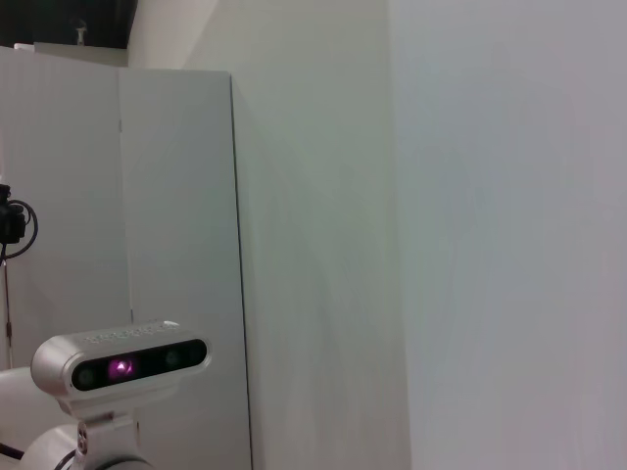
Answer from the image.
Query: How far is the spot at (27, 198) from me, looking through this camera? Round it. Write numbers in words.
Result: one hundred ninety-four centimetres
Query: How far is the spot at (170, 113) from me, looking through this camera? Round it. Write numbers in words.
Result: two hundred five centimetres
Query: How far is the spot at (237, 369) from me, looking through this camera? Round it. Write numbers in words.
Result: two hundred six centimetres
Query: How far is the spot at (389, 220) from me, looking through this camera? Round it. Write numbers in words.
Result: one hundred eight centimetres
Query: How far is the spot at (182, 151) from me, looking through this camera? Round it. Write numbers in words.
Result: two hundred six centimetres
